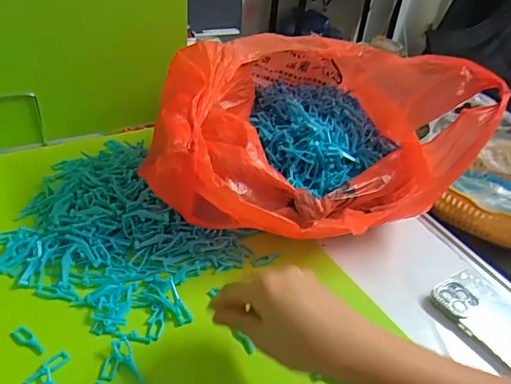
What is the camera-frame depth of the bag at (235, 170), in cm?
58.2
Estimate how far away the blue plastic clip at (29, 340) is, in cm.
39.2
